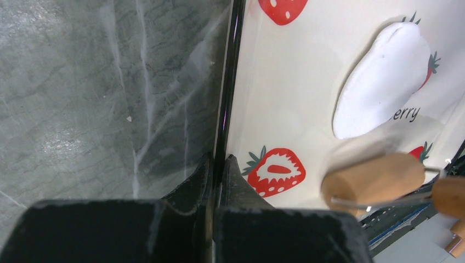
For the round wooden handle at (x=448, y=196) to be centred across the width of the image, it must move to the left.
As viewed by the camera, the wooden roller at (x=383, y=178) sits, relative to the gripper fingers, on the right.
